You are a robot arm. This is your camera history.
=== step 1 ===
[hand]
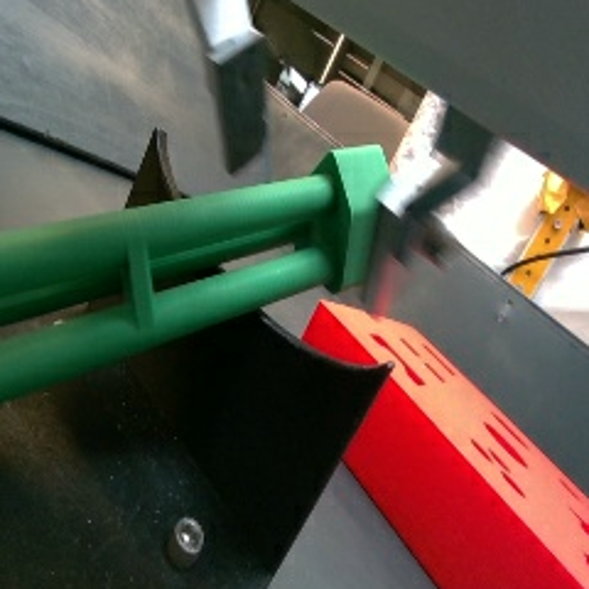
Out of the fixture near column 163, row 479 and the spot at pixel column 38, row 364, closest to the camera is the spot at pixel column 38, row 364.
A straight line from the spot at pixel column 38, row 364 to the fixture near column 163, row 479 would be 5.2cm long.
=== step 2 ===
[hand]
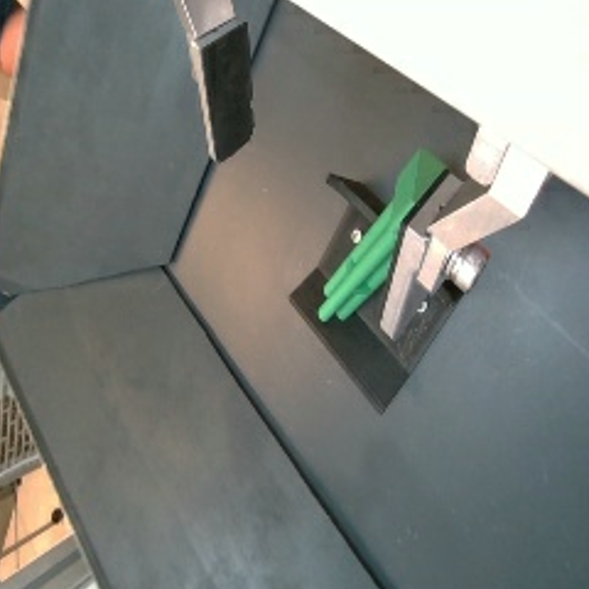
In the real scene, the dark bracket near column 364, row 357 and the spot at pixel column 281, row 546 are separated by 17.4cm, point to point.
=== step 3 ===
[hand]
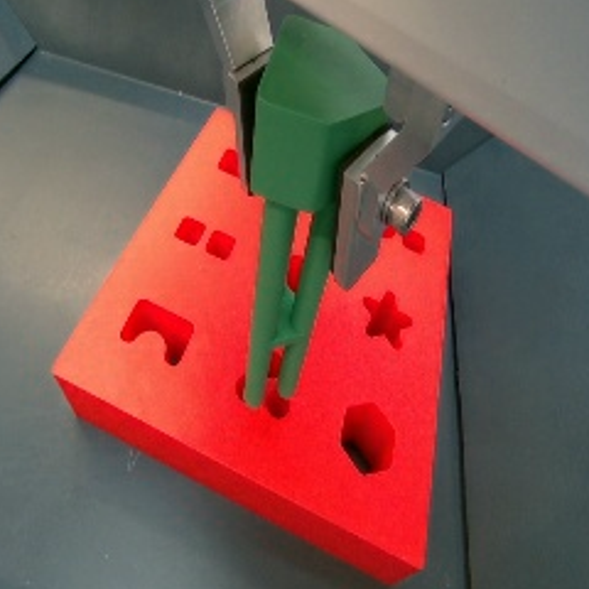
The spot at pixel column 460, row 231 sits 38.6cm from the camera.
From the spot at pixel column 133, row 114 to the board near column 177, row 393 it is 28.8cm.
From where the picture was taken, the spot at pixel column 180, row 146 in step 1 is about 42.6cm away.
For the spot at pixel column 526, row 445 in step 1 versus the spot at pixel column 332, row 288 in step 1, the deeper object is the spot at pixel column 526, row 445 in step 1.
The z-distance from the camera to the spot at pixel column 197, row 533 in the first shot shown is 11.5cm.
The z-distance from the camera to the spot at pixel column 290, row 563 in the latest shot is 24.3cm.
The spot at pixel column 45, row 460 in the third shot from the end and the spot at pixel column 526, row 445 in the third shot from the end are 37.1cm apart.
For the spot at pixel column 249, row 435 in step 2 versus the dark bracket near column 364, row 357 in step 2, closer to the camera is the dark bracket near column 364, row 357 in step 2.
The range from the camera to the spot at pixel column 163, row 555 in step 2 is 39.0cm.
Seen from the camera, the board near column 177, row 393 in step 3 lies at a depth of 22.9cm.
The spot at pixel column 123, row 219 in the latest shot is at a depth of 34.6cm.
